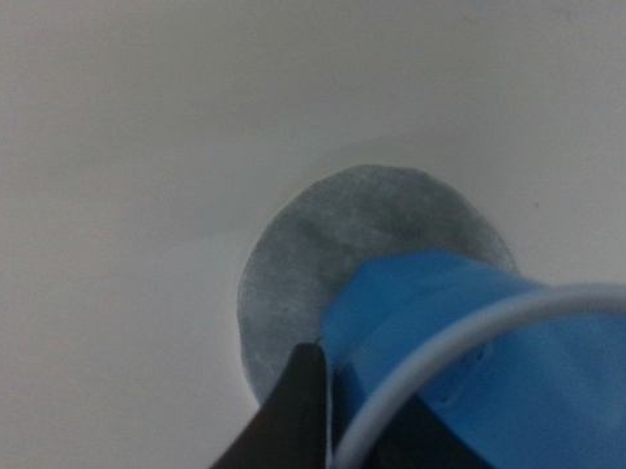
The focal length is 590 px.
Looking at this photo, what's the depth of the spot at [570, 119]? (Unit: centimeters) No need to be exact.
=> 20 cm.
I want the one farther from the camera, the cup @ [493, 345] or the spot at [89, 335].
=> The cup @ [493, 345].
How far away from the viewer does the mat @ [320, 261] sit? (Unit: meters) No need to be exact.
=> 0.16 m.
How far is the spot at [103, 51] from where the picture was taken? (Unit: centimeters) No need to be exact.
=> 16 cm.
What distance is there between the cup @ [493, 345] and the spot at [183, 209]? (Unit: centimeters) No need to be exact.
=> 10 cm.
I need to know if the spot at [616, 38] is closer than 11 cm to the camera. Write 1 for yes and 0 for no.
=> 0
